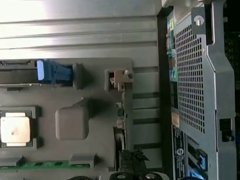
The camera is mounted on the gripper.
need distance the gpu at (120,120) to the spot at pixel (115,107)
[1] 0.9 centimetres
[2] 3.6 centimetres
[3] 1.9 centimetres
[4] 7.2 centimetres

4

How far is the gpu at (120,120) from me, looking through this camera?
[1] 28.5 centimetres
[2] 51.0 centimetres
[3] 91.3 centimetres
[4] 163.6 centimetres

1

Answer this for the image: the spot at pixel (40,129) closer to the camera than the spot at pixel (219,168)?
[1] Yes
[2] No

2

